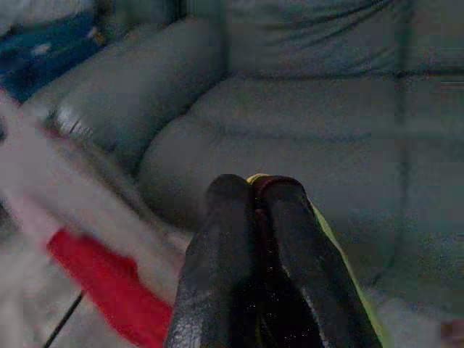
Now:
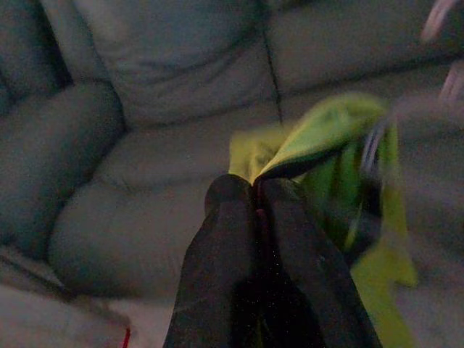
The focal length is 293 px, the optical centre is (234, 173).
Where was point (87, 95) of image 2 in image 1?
[199, 30]
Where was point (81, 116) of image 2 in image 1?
[190, 50]
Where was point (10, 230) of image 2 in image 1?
[112, 140]
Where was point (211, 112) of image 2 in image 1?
[318, 74]
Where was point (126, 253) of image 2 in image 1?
hidden
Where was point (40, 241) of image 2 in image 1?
[132, 157]
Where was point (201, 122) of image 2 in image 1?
[306, 82]
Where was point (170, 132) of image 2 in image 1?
[271, 86]
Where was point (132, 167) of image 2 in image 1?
[226, 111]
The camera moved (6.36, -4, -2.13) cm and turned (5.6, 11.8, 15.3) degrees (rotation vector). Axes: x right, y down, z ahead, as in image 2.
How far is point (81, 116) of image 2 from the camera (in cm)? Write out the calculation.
Match in image 1: (190, 50)
Lens distortion: small
Without the rotation = (190, 50) rotated by (-5.6, -11.8, -15.3) degrees = (100, 100)
Parallax in x = 100 - 81 = 19 px
Pixels from centre = 100 - 234 = -134 px
Depth = (focal length · move right - pixels from centre · move ahead) / parallax = (293 · 6.36 - (-134) · (-2.13)) / 19 = (1863.48 - 285.42) / 19 = 1578.06 / 19 = 83.1 cm
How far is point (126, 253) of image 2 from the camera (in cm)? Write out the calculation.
Match in image 1: hidden, so can't triangulate
Depth ≈ 58.7 cm
